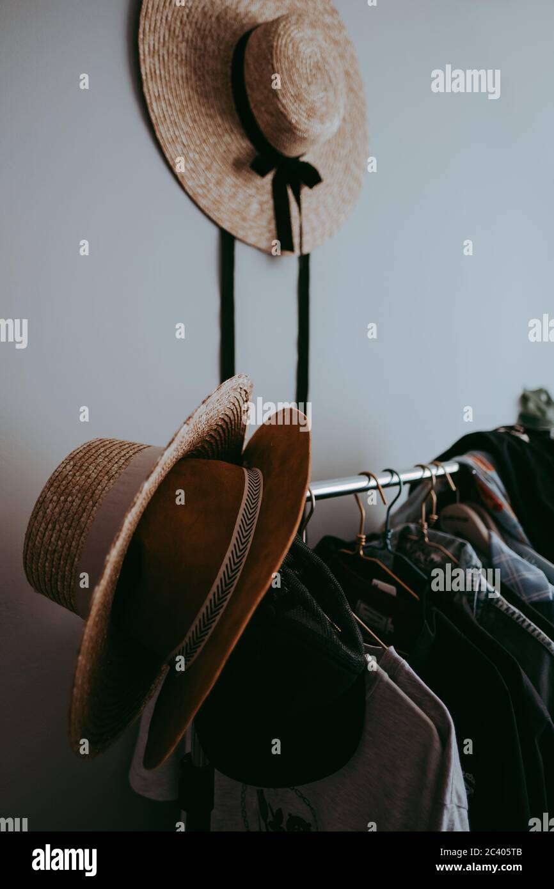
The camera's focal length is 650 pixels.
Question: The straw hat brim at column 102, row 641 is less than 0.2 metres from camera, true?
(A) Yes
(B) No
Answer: B

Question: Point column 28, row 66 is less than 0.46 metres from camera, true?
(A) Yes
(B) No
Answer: B

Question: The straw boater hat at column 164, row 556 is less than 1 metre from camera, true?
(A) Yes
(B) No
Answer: A

